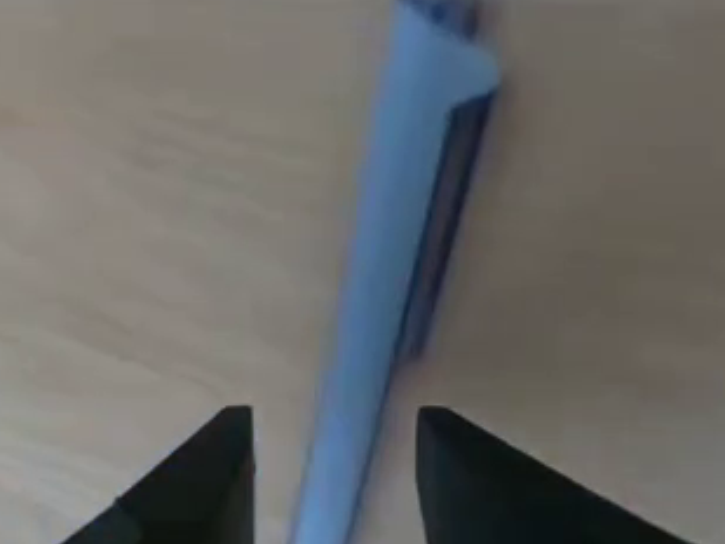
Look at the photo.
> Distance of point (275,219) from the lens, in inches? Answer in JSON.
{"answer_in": 4.6}
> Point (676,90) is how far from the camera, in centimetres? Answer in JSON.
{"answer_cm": 9.3}
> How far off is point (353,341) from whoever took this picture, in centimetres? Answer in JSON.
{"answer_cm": 11.5}
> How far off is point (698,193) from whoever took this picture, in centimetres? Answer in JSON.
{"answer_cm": 9.6}
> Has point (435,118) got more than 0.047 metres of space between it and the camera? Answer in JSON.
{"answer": true}
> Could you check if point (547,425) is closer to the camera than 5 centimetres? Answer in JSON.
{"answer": false}
